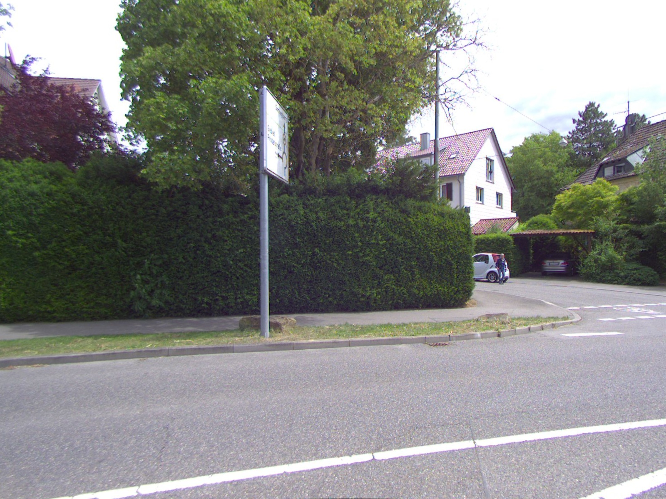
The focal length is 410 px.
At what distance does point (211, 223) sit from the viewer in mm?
10871

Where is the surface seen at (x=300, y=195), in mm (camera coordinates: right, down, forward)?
(-929, -1487, 11879)

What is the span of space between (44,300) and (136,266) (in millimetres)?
2183

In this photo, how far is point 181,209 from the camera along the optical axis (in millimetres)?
10926

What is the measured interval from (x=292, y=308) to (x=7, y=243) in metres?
6.88

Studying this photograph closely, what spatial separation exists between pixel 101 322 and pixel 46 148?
528 cm

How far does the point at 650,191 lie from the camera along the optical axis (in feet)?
68.7

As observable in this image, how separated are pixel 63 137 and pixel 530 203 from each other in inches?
2088

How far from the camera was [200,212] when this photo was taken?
35.8ft

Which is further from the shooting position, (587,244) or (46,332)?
(587,244)

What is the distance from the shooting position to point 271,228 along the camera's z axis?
11.2 m

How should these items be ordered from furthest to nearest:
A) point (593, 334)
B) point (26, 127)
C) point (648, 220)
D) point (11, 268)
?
1. point (648, 220)
2. point (26, 127)
3. point (11, 268)
4. point (593, 334)

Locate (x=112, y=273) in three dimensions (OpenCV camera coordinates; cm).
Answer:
(-543, 58, 1042)

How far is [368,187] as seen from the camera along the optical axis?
12515 mm

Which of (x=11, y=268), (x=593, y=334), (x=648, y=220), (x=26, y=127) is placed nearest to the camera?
(x=593, y=334)

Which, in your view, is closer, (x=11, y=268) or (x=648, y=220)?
(x=11, y=268)

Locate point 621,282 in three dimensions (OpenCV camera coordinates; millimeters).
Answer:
(14533, 1572, 19884)

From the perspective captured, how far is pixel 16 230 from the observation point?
33.0 ft

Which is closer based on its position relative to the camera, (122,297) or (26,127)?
(122,297)

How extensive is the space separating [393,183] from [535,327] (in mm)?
5841

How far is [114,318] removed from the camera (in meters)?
10.1

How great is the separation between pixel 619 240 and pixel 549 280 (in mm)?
5155

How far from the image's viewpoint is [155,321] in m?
9.94
